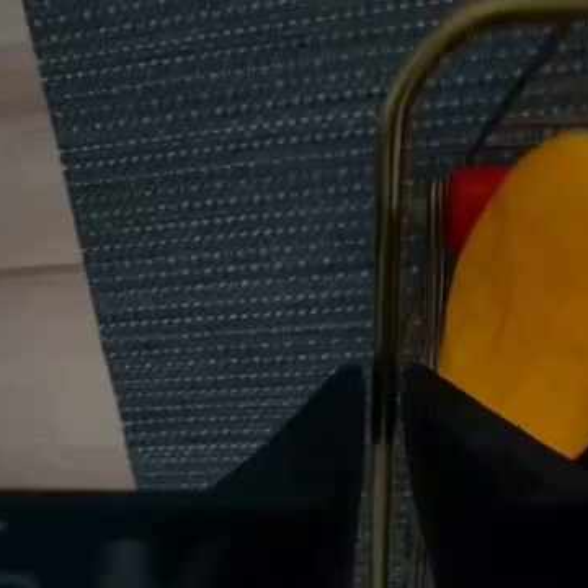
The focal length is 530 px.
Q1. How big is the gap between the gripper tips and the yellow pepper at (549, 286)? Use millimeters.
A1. 43mm

